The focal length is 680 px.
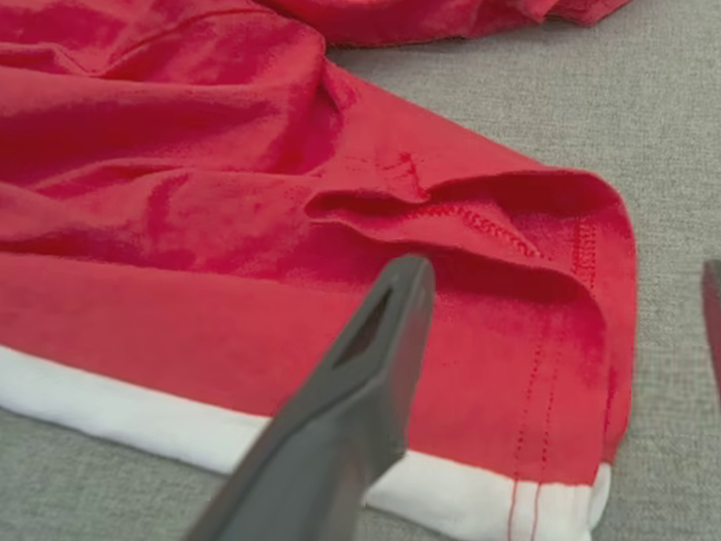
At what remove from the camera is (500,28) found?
26.6cm

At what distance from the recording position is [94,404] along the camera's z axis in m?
0.184

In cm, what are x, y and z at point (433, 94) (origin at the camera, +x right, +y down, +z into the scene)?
(2.6, -6.4, 24.6)

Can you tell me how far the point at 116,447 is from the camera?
0.592 ft

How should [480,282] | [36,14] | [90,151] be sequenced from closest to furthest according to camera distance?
[480,282] < [90,151] < [36,14]

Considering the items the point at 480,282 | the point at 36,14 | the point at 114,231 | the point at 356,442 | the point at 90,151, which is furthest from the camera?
the point at 36,14

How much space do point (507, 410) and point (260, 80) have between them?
0.134 m

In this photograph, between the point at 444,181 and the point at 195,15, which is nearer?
the point at 444,181

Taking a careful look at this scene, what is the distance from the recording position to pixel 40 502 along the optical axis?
177 millimetres

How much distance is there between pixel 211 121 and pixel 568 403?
137mm

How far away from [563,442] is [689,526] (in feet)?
0.103

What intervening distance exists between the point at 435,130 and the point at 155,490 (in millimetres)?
118

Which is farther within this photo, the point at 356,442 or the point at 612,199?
the point at 612,199

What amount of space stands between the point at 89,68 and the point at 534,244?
160 mm

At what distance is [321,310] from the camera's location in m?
0.179

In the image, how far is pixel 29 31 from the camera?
26.4 cm

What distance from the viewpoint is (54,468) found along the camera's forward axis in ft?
0.596

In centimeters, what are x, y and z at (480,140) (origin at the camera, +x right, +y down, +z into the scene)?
(3.5, -3.9, 20.1)

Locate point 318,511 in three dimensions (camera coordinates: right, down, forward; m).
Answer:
(-0.004, 0.024, 0.074)

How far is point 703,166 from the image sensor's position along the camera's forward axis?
196 mm

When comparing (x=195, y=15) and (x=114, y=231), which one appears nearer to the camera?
(x=114, y=231)

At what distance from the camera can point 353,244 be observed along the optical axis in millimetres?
188

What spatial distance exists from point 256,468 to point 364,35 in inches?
8.20
